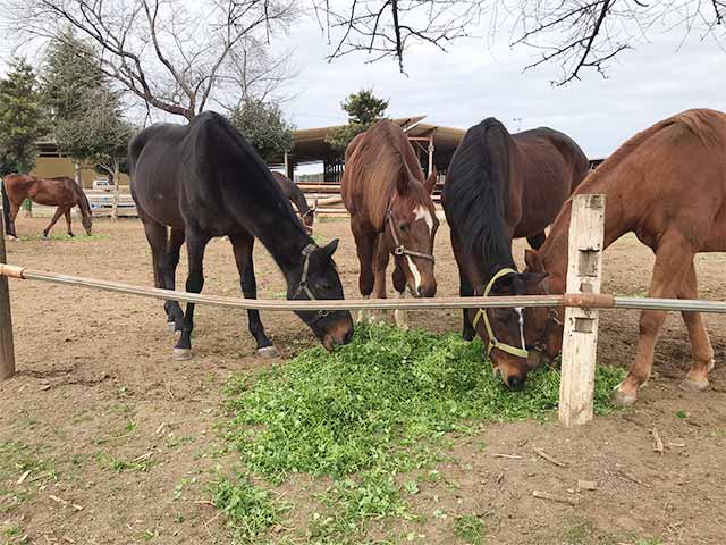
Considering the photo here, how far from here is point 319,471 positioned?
2318 millimetres

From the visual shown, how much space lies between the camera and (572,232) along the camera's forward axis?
250 cm

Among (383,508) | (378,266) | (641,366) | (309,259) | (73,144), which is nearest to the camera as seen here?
(383,508)

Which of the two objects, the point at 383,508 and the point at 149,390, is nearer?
the point at 383,508

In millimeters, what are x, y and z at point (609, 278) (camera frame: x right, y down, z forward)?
(3635, 92, 7418)

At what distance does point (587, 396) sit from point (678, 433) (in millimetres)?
535

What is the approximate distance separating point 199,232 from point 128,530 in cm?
246

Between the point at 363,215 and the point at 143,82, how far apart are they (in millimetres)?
16653

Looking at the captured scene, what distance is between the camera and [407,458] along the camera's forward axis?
240 centimetres

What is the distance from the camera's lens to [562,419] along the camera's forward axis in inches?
102

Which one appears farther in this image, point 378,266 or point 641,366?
point 378,266

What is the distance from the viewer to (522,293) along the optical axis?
2.94 metres

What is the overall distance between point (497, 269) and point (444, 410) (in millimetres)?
930

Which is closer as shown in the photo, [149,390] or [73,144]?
[149,390]

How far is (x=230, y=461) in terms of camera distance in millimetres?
2459

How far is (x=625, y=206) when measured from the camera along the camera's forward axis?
308 centimetres

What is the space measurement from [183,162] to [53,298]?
10.9 ft

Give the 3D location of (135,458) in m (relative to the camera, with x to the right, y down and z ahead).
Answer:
(-1.16, 0.95, 2.58)

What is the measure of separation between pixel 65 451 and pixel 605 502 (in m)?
2.63

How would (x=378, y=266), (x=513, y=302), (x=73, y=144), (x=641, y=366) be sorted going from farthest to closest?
(x=73, y=144), (x=378, y=266), (x=641, y=366), (x=513, y=302)

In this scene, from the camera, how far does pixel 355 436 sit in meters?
2.58

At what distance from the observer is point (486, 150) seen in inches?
150

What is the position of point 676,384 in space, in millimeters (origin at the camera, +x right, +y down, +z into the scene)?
(2053, 731, 3295)
